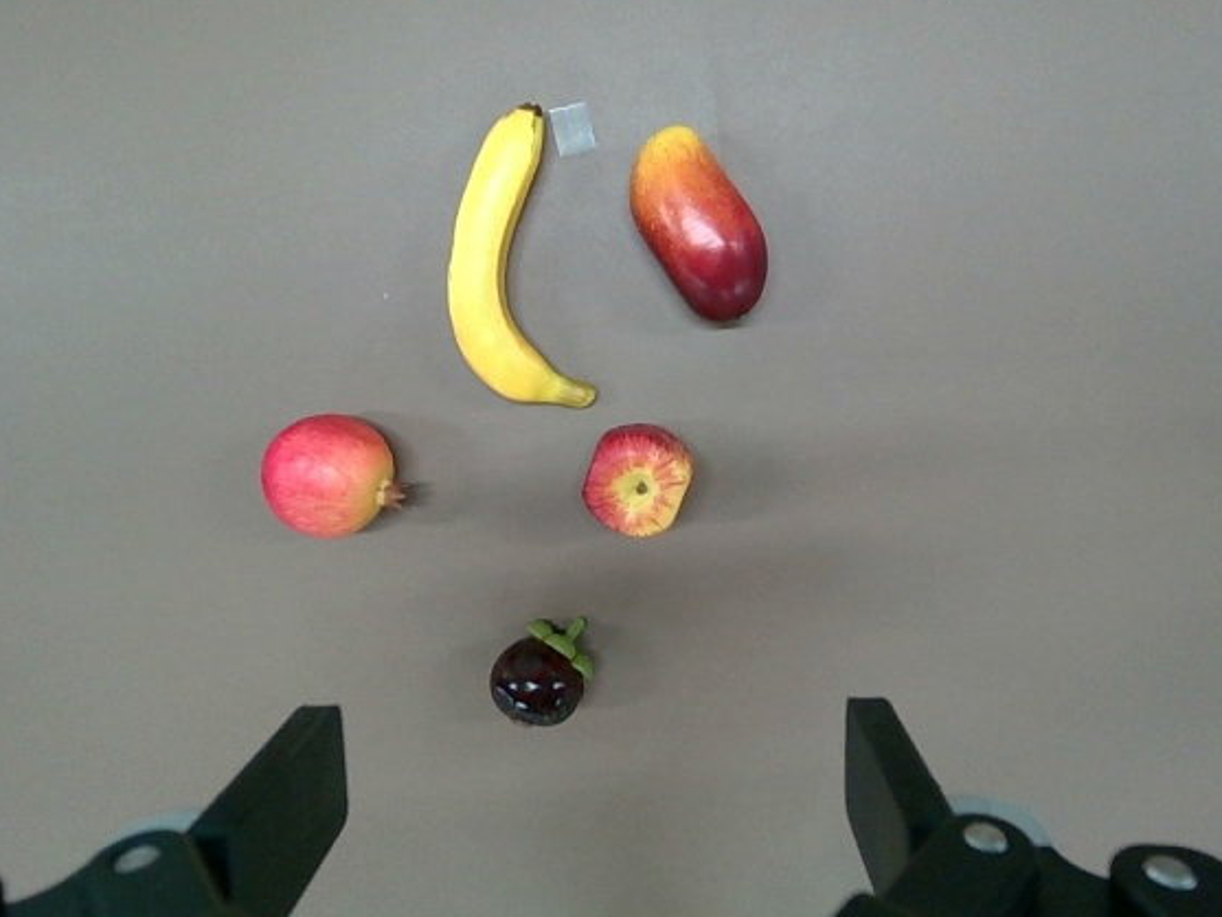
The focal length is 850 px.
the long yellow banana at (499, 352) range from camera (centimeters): 53
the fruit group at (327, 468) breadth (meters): 0.08
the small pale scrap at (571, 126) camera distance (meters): 0.54
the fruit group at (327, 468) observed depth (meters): 0.51
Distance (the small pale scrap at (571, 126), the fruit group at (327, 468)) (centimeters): 26
